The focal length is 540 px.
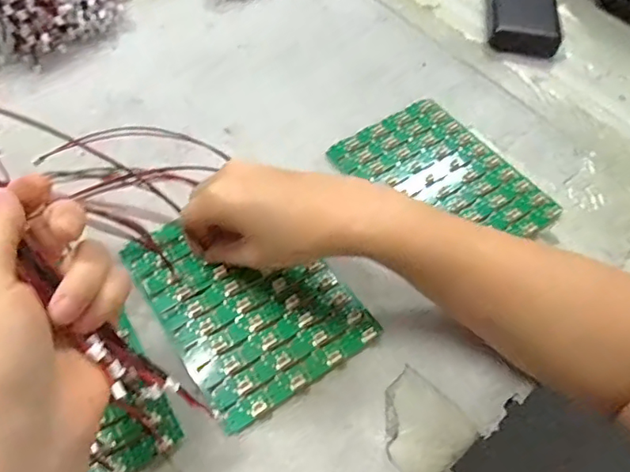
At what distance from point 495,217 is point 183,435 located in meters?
0.287

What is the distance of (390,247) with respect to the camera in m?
0.325

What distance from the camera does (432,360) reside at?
370mm

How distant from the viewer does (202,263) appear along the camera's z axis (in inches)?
15.79

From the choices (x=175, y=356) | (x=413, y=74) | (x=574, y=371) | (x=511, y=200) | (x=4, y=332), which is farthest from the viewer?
(x=413, y=74)

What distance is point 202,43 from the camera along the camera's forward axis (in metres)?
0.553

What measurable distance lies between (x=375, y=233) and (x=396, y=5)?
1.236 feet

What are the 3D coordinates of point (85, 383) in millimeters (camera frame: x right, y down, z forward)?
(-106, 68, 245)

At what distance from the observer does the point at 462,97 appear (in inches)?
21.10

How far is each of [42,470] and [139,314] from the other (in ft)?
0.536

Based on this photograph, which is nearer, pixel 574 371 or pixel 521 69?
pixel 574 371

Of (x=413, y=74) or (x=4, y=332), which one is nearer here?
(x=4, y=332)

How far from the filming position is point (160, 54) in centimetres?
53.5

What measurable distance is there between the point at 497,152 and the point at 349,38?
8.06 inches

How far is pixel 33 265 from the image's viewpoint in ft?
0.852

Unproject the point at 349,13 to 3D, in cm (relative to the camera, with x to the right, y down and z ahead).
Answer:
(3.8, -24.3, 59.0)

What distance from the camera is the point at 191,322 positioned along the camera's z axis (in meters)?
0.375

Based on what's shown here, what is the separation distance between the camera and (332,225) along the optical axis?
32.3 cm

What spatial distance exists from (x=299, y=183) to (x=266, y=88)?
0.709 feet

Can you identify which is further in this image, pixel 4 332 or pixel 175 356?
pixel 175 356

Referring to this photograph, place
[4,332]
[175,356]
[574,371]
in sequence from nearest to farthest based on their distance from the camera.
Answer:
[4,332], [574,371], [175,356]

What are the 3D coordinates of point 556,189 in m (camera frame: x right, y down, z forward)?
(0.206, -0.040, 0.460)

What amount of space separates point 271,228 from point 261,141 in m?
0.179
